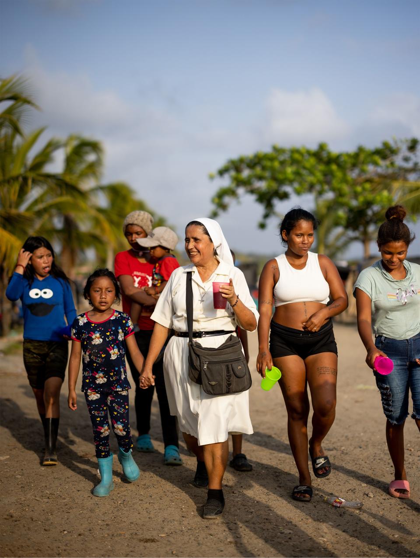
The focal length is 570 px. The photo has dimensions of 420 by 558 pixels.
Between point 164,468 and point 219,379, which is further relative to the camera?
point 164,468

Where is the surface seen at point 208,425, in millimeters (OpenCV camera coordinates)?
(-11, 1018, 3955)

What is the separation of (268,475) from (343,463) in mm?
763

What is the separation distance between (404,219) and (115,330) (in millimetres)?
2403

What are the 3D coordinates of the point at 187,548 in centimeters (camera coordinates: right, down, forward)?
(-14, 164, 346)

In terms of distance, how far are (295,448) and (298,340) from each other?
2.74 ft

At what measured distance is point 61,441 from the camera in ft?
19.3

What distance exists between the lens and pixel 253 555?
3.36 metres

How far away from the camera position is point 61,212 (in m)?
15.6

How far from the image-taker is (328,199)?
22.7m

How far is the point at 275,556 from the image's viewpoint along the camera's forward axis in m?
3.32

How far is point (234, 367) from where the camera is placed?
396 centimetres

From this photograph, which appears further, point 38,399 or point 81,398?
point 81,398

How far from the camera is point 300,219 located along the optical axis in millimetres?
4305

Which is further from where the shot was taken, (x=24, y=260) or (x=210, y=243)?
(x=24, y=260)

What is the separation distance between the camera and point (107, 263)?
28.3 metres

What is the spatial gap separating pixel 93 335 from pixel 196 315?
920mm

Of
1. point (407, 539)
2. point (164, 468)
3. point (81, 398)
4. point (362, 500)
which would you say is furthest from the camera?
point (81, 398)

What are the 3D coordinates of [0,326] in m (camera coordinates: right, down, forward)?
(-5.21, 1.19, 14.17)

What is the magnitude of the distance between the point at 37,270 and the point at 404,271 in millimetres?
3240

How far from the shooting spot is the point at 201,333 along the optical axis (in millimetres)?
4086

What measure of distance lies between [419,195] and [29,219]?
9.96 metres

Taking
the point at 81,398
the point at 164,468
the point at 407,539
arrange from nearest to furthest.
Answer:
the point at 407,539
the point at 164,468
the point at 81,398
